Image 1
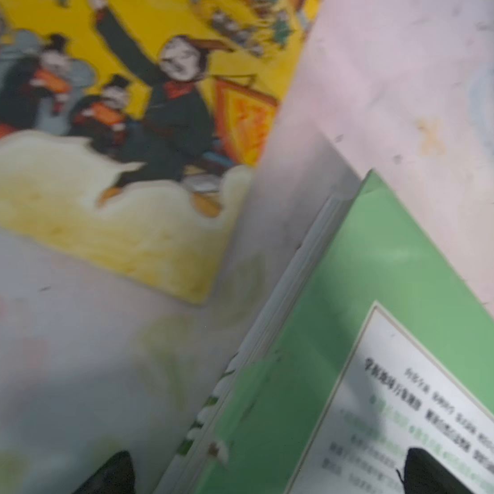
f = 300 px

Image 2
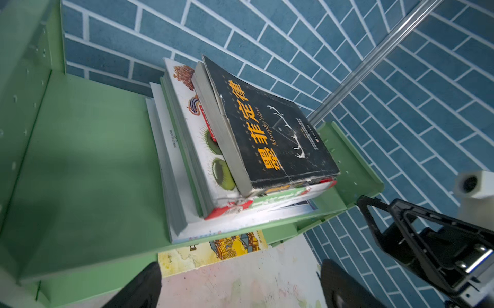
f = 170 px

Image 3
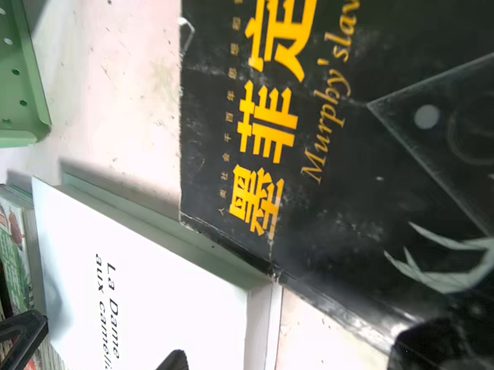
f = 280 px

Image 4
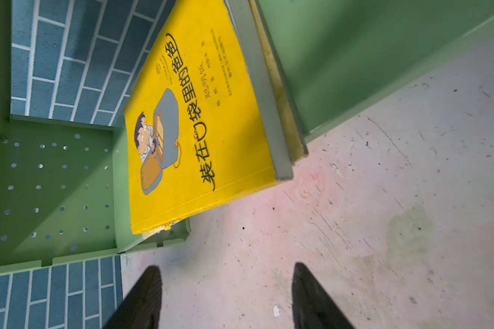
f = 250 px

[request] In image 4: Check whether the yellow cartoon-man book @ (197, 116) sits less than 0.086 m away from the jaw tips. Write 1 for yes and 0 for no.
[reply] 0
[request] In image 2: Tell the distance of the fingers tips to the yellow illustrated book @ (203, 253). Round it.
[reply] 0.25 m.
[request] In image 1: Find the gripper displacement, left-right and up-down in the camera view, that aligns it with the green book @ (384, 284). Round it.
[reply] 0.04 m to the right and 0.04 m up.
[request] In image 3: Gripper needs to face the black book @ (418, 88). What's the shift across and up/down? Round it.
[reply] 0.04 m to the right and 0.08 m up.
